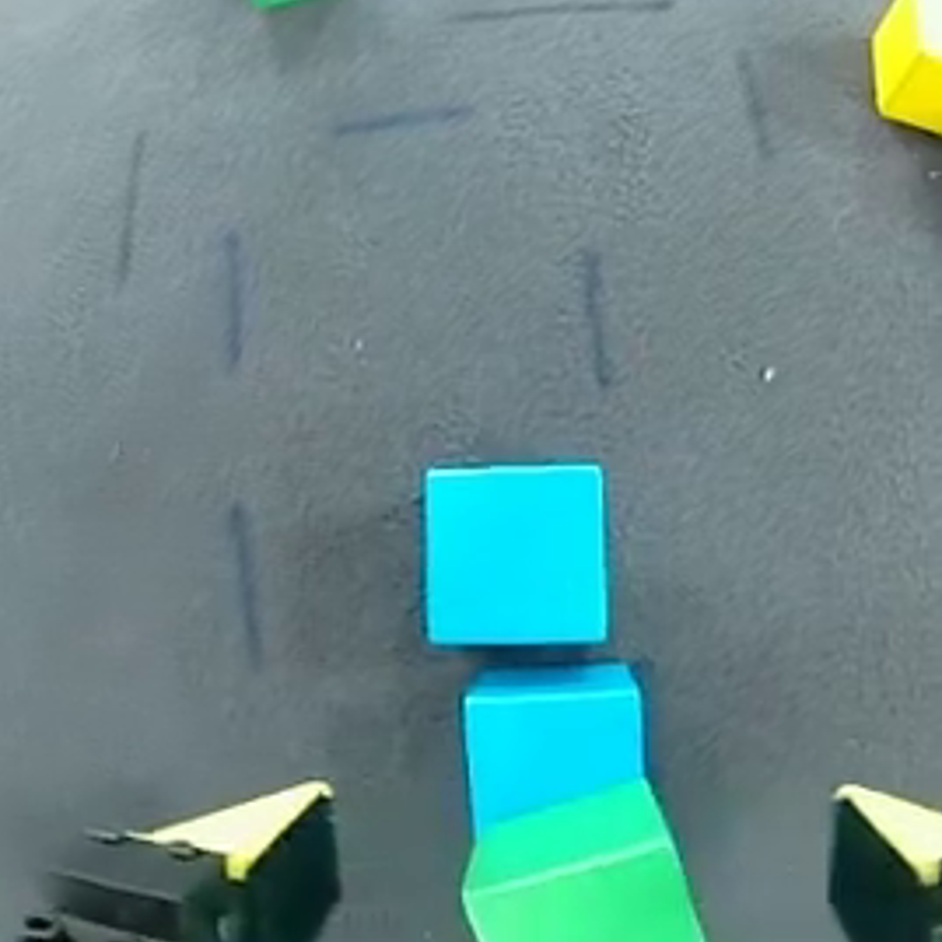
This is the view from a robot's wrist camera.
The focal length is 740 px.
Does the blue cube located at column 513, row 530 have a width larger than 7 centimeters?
no
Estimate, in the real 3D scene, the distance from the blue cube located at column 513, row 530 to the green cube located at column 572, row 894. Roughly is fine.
6 centimeters
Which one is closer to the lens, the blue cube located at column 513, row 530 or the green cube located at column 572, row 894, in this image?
the green cube
